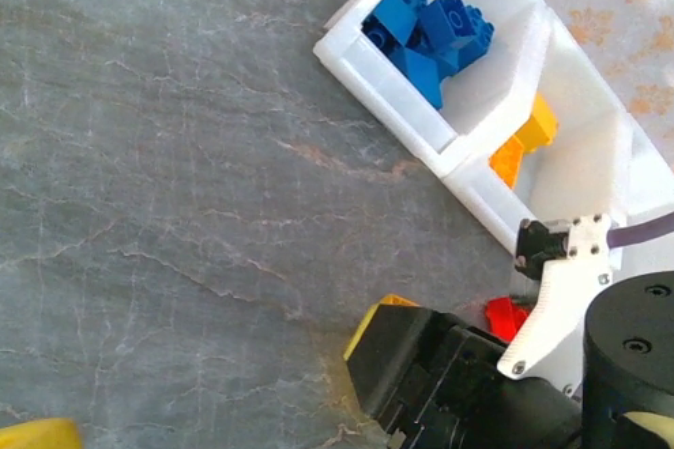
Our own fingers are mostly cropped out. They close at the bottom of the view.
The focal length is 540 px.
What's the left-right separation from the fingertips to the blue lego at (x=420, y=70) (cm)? Around 5.1 centimetres right.
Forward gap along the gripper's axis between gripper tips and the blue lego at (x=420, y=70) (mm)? About 315 millimetres, forward only.
